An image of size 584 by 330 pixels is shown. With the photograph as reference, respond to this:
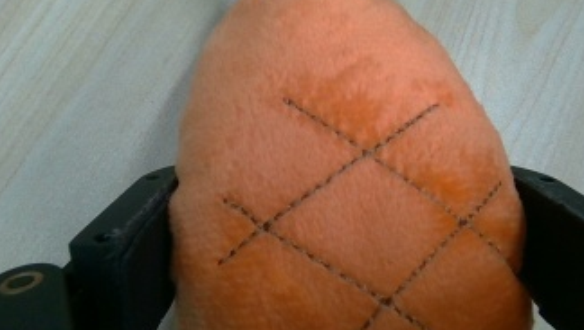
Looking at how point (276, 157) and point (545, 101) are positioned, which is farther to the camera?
point (545, 101)

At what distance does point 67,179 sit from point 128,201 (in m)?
0.048

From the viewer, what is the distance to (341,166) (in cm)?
6.7

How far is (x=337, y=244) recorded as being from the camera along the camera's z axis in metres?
0.066

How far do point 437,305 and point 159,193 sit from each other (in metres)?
0.056

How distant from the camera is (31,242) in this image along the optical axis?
10.8 centimetres

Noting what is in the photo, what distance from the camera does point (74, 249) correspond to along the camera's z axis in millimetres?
65

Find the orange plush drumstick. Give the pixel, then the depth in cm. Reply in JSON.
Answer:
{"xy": [350, 190], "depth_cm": 6.7}

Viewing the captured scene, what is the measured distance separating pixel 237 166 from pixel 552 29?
0.134 m

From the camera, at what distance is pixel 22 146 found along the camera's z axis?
0.113 m

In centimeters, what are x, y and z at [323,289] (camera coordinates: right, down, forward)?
(0.5, 2.1, 6.5)

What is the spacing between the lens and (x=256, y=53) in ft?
0.247

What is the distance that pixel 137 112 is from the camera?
0.118 m

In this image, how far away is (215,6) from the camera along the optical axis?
126 millimetres

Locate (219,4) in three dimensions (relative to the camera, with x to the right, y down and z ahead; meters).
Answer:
(-0.023, -0.052, 0.126)

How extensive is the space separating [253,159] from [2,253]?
0.274 feet

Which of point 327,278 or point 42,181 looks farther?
point 42,181
